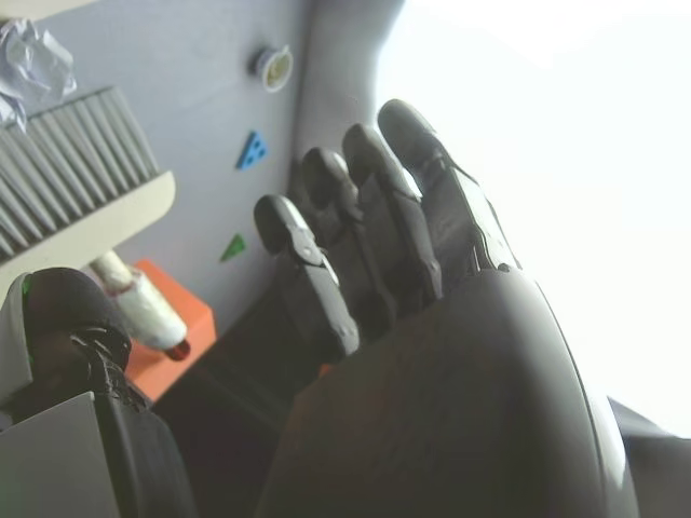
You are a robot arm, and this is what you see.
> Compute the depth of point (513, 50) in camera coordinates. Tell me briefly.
Close to 34.4 cm.
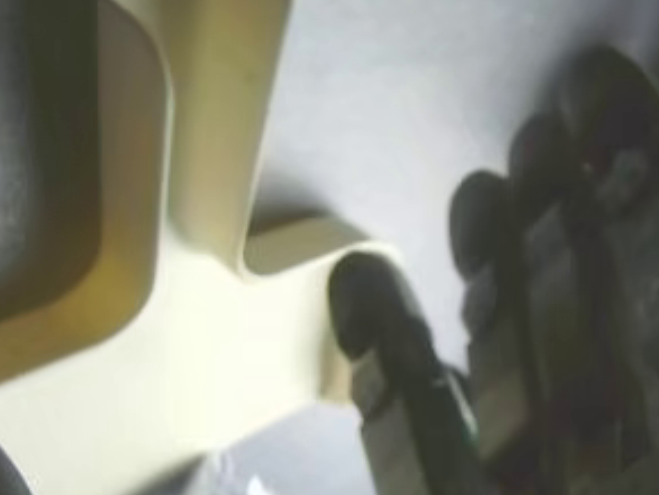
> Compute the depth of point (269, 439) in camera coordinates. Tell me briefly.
Close to 31.2 cm.
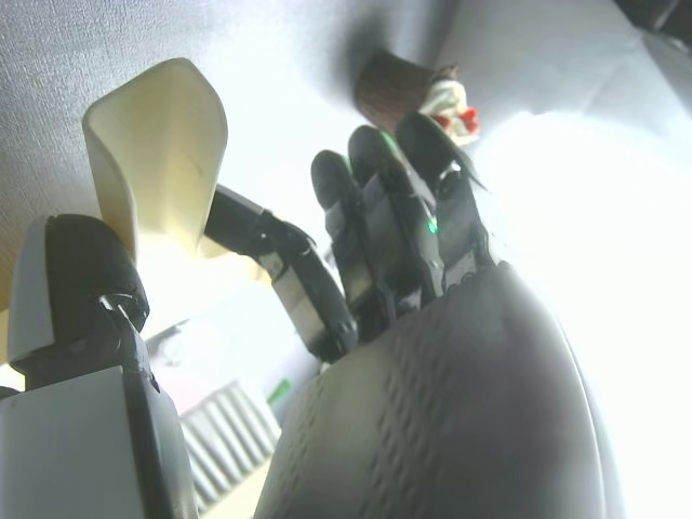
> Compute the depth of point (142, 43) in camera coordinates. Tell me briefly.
Close to 12.4 cm.
